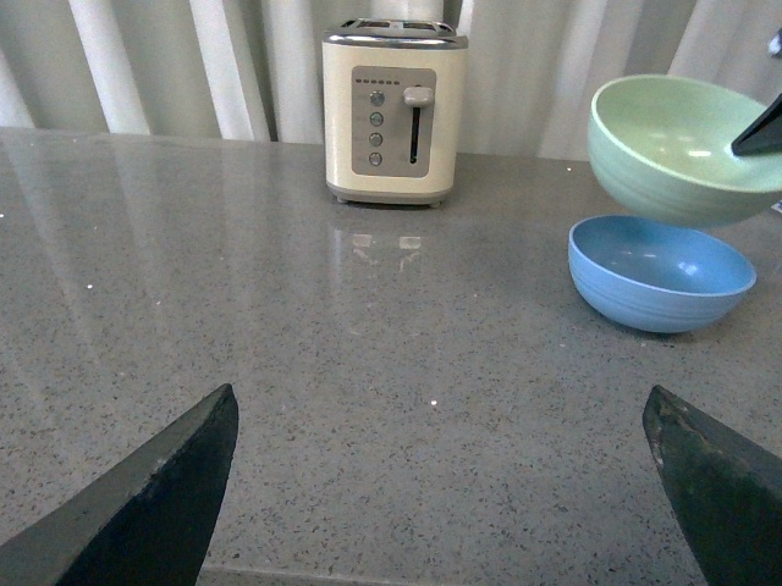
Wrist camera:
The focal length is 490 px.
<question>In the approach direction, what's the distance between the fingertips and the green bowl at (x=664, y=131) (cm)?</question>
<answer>32.5</answer>
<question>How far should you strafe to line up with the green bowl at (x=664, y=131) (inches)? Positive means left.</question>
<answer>-8.3</answer>
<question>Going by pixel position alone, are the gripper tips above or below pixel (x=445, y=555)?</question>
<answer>above</answer>
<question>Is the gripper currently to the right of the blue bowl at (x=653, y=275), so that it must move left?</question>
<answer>no</answer>
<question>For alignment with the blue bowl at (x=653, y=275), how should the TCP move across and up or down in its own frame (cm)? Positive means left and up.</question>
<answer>-22.1, -12.4</answer>
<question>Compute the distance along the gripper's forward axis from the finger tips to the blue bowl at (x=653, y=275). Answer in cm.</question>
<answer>30.0</answer>
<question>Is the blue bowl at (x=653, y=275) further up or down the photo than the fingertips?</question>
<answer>up</answer>
